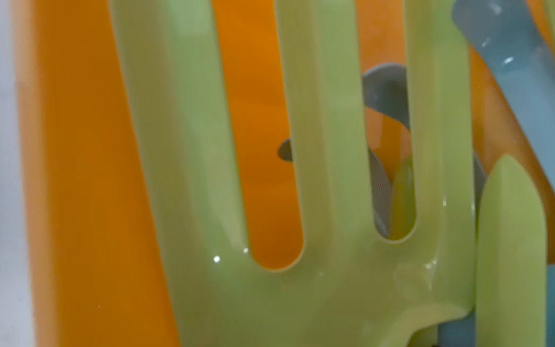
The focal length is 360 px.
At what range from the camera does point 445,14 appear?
0.247 ft

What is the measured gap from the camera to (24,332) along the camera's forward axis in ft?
0.719

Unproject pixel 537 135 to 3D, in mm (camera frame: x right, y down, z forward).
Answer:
(62, -9, 73)

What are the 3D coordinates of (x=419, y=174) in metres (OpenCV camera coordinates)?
(0.033, 0.000, 0.078)

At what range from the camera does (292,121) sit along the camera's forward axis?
0.254 ft

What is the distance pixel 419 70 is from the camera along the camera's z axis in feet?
0.259

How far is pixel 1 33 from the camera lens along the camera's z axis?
22.7 centimetres

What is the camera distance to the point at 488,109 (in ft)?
0.284

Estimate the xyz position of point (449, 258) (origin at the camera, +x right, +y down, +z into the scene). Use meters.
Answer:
(0.040, 0.019, 0.076)

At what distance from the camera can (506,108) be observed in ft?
0.275

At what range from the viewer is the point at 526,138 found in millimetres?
81

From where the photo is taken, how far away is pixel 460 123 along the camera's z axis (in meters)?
0.076
